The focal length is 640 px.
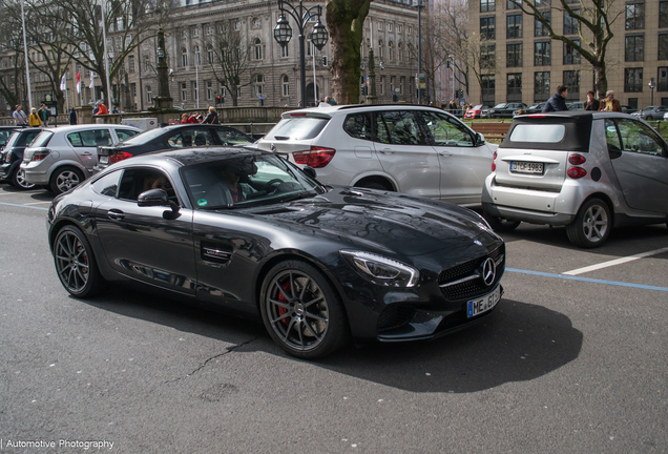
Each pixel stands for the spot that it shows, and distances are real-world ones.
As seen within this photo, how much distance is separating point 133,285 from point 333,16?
534 inches

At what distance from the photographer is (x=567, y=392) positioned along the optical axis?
145 inches

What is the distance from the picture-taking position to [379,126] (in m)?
9.02

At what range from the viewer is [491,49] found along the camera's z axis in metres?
76.6

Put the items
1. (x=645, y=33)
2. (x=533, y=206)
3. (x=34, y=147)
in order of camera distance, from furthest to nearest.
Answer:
1. (x=645, y=33)
2. (x=34, y=147)
3. (x=533, y=206)

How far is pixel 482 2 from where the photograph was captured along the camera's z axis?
77.2 meters

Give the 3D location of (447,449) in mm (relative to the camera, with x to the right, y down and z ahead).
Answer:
(553, 1079, 3086)

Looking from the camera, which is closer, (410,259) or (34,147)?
(410,259)

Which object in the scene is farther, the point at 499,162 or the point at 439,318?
the point at 499,162

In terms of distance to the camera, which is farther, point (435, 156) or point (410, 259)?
point (435, 156)

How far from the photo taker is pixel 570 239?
7848 mm

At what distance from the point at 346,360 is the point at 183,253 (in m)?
1.54

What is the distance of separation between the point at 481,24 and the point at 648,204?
247ft

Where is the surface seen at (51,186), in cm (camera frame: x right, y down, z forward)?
(-655, -94, 1477)

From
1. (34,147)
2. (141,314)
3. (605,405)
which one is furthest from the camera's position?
(34,147)

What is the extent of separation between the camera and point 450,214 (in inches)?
199

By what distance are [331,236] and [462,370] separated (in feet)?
3.94

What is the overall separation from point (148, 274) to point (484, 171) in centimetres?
614

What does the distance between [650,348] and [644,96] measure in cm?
7516

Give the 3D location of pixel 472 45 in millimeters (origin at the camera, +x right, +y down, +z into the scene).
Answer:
(14859, -19491, 68375)

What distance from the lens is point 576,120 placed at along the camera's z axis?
25.9 ft

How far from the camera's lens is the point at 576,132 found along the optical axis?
786cm

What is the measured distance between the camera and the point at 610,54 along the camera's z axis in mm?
70000
